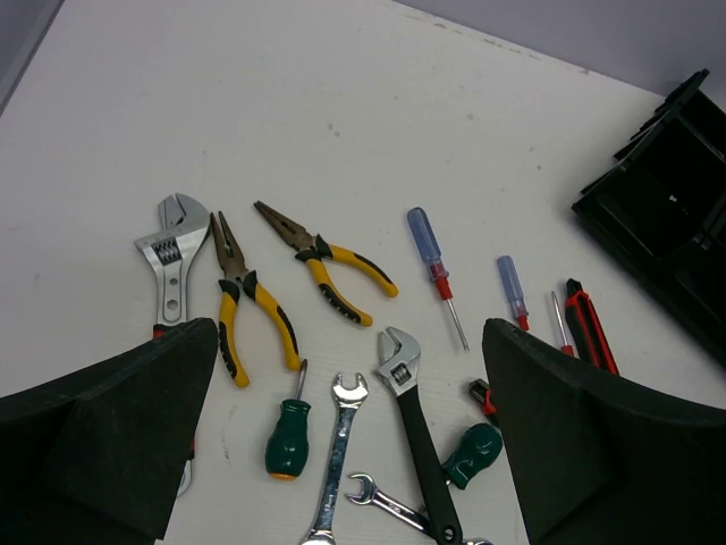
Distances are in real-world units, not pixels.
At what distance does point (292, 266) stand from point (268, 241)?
0.033m

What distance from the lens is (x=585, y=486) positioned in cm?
8.1

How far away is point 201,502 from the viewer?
0.337m

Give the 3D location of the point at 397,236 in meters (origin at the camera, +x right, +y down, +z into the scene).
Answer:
(0.033, -0.043, 0.463)

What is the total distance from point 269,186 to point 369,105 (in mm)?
165

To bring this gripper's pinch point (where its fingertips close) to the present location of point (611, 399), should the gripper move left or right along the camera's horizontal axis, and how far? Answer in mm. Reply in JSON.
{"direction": "right", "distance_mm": 49}

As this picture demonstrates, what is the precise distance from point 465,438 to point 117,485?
34.3cm

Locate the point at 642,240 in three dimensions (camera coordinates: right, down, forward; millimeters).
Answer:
(320, -44, 508)

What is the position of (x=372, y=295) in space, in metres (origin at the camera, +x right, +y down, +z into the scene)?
(0.007, 0.017, 0.433)

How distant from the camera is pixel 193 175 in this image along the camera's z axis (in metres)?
0.426

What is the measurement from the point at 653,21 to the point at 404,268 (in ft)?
1.627

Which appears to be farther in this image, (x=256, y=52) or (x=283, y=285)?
(x=256, y=52)

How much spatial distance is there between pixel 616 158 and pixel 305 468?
1.819ft

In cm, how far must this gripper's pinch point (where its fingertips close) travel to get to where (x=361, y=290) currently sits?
28.2

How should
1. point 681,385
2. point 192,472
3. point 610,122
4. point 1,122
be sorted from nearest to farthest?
point 192,472 → point 1,122 → point 681,385 → point 610,122

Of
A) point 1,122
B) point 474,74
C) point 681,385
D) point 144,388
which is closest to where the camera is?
point 144,388

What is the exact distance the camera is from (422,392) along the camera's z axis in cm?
41.3

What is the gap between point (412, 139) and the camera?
1.685 feet

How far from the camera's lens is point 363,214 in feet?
1.514

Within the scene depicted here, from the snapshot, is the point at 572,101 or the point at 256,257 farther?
the point at 572,101

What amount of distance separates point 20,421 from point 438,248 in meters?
0.417

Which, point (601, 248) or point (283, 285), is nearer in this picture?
point (283, 285)

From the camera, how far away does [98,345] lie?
0.354 meters

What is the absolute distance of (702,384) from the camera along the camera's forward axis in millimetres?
504

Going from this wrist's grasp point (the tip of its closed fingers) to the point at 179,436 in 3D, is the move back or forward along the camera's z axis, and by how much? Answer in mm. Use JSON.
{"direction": "back", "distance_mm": 28}

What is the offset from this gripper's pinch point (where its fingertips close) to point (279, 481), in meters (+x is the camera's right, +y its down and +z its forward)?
(-0.064, 0.148, 0.207)

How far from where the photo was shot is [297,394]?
37.8 cm
